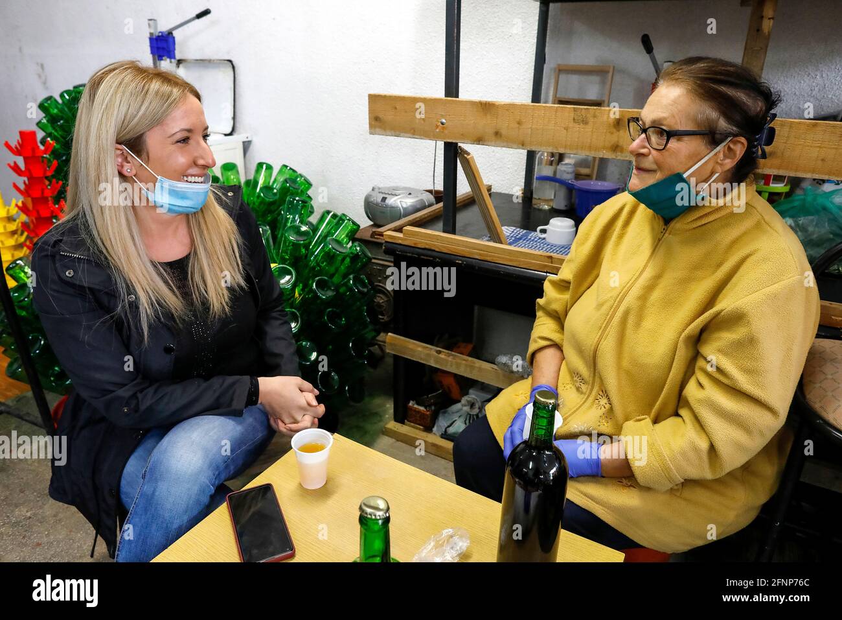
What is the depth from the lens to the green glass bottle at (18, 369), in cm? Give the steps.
Opposite edges: (11, 358), (21, 383)
True size across the view: about 9.7 cm
Size in the image = sqrt((21 - 11)^2 + (383 - 358)^2) = 27 px
Focal length: about 560 px
Depth = focal length * true size / size in the image = 560 * 9.7 / 27 = 201.2 cm
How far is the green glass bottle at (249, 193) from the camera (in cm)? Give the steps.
Opposite edges: (251, 179), (249, 206)
True size across the view: about 11.1 cm
Size in the image = sqrt((251 - 249)^2 + (206 - 179)^2) = 27 px
Depth = focal length * true size / size in the image = 560 * 11.1 / 27 = 230.2 cm
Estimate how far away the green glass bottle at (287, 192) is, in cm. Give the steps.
Opposite edges: (297, 176), (280, 208)
True size across the view: about 15.4 cm
Size in the image = sqrt((297 - 280)^2 + (208 - 176)^2) = 36 px
Depth = focal length * true size / size in the image = 560 * 15.4 / 36 = 239.6 cm
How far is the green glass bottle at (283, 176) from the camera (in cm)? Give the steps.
Opposite edges: (272, 186), (292, 167)
True size across the view: about 12.3 cm
Size in the image = sqrt((292 - 272)^2 + (186 - 167)^2) = 28 px
Depth = focal length * true size / size in the image = 560 * 12.3 / 28 = 246.0 cm
